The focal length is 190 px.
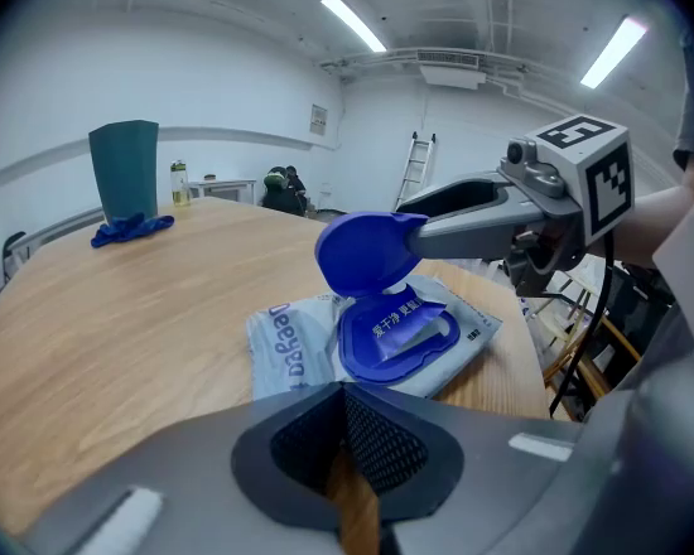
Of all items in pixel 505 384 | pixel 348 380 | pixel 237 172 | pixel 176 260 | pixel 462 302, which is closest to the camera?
pixel 348 380

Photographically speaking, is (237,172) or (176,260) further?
(237,172)

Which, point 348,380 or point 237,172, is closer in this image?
point 348,380

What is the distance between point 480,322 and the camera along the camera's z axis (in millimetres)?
154

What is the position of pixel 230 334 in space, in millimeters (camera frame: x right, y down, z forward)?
(-93, 45, 133)

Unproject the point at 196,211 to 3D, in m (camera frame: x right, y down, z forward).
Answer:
(-0.475, -0.218, 0.493)

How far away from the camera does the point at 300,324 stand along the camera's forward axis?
121 millimetres

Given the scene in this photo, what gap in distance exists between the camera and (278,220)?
1.510 ft

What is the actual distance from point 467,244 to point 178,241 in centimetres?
42.2

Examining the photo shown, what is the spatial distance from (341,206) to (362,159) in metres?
1.129

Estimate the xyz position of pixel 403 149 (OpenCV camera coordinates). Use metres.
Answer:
(1.064, -2.425, 3.186)

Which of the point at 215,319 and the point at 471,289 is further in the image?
the point at 471,289

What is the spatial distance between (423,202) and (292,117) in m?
3.859

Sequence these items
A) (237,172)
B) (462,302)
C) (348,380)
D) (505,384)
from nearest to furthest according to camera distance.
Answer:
(348,380) < (505,384) < (462,302) < (237,172)

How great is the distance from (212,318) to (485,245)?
21.5 cm

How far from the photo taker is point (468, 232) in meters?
0.103

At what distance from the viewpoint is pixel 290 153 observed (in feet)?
10.207

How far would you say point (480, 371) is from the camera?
0.425 ft

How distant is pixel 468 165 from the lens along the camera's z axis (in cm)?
272.0

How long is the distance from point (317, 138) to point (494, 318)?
14.259ft

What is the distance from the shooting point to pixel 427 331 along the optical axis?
129 millimetres

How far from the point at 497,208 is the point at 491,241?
0.024 metres

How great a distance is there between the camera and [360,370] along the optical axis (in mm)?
97
